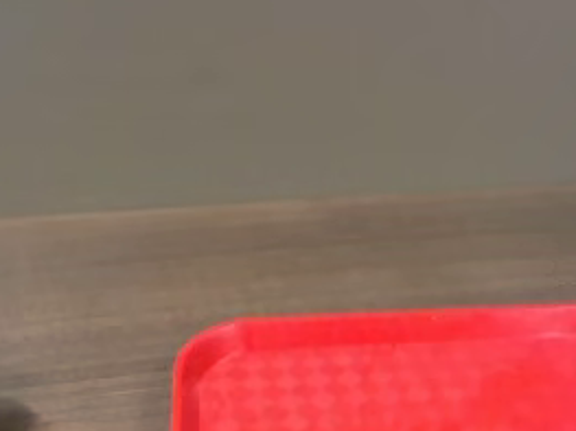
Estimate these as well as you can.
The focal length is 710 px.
If you measured from the camera, would the surface at (38,22) or the surface at (386,416) be closer?
=> Between the surface at (38,22) and the surface at (386,416), the one closer to the camera is the surface at (386,416).
Could you tell me how far apart the surface at (408,86) and the surface at (550,165) really are? Round it.
=> As the crow flies, the surface at (408,86) to the surface at (550,165) is 16 centimeters.
dist the surface at (371,324) to the surface at (84,84)? Round it.
=> The straight-line distance between the surface at (371,324) and the surface at (84,84) is 30 centimeters.
So how far away from us is the surface at (550,165) in this picture? Round it.
=> The surface at (550,165) is at a depth of 66 centimeters.
